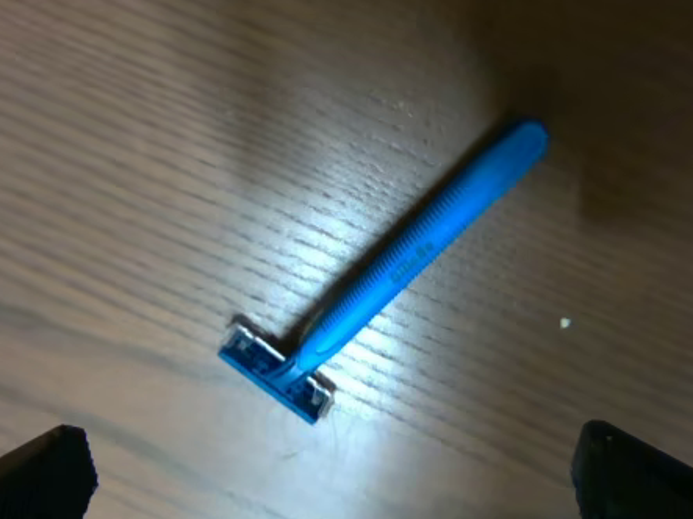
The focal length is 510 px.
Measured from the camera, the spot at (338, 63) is 13.1 cm away.
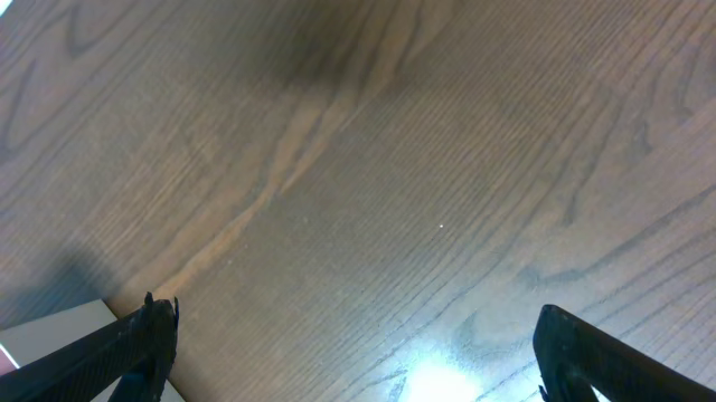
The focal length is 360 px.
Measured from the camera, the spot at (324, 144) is 31.0 cm away.
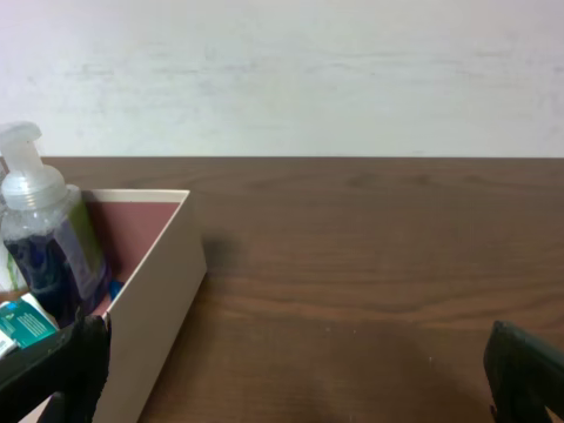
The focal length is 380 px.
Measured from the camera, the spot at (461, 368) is 27.1 cm away.
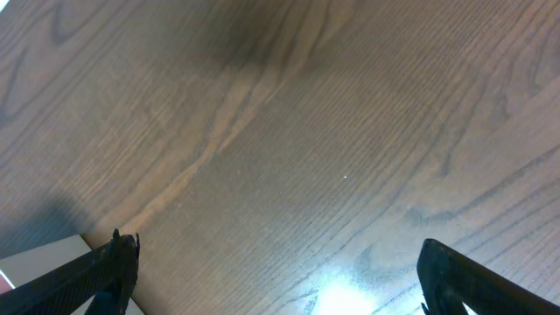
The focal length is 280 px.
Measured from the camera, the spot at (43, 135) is 36.0 cm away.
